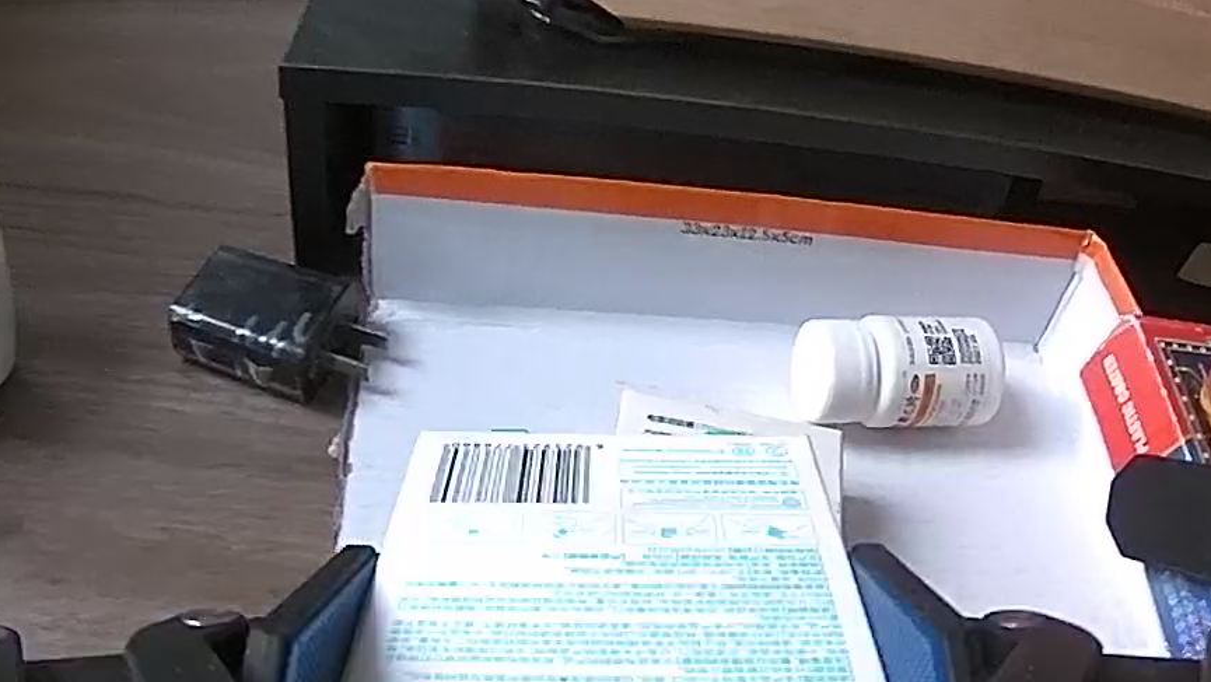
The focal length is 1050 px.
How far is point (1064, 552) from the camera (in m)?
0.274
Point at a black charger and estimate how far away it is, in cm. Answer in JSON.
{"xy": [265, 325], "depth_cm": 26.9}
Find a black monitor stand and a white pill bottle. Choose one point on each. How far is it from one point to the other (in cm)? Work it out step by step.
Black monitor stand: at (902, 112), depth ≈ 28.7 cm
White pill bottle: at (902, 367), depth ≈ 27.6 cm
Difference in the image plane ≈ 7.2 cm
Depth difference = 28.7 - 27.6 = 1.1 cm
Total distance = √(difference in the image plane² + depth difference²) = √(7.2² + 1.1²) = 7.3 cm
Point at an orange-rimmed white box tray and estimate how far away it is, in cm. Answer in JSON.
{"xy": [734, 210], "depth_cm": 29.3}
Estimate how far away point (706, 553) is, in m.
0.141
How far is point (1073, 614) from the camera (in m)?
0.259
